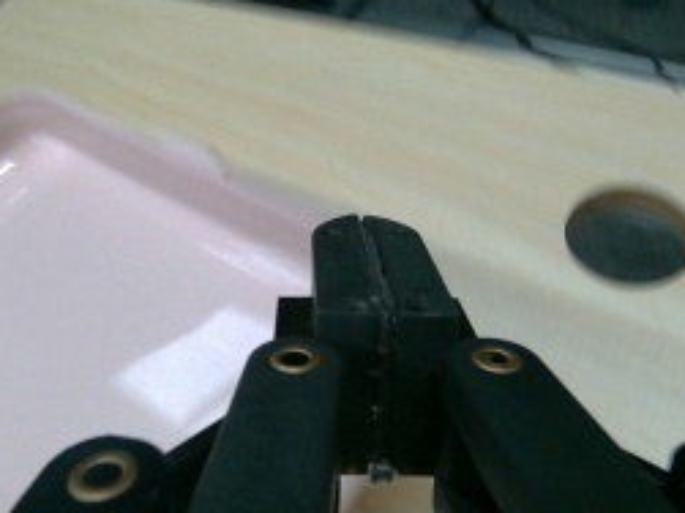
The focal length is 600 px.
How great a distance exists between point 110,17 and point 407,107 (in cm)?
27.2

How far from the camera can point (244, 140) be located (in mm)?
341

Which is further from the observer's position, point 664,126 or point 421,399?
point 664,126

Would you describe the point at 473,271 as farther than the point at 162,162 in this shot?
No

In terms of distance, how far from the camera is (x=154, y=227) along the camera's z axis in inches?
12.52

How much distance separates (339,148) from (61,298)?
169 mm

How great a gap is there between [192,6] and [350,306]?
41.1 centimetres

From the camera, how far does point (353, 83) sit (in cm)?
34.2

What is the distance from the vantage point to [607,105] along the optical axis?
0.959 feet

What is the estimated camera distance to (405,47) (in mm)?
347

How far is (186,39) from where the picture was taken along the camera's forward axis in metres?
0.407

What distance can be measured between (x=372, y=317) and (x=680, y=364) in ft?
0.628

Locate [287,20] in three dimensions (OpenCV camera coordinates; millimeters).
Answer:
(-37, -159, 389)

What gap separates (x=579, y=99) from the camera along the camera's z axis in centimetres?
29.8

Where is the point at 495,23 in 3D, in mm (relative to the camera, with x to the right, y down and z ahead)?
(317, -486, 1229)

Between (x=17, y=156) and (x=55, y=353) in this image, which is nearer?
(x=55, y=353)

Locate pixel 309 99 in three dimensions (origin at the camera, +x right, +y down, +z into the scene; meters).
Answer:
(-0.020, -0.093, 0.345)

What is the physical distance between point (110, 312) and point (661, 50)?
3.734ft

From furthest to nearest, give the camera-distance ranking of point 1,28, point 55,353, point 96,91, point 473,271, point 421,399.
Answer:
1. point 1,28
2. point 96,91
3. point 55,353
4. point 473,271
5. point 421,399

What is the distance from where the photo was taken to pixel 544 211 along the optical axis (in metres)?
0.272

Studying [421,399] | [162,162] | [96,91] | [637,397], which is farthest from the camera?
[96,91]

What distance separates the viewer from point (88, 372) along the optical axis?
0.924 feet

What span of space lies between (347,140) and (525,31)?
40.47 inches
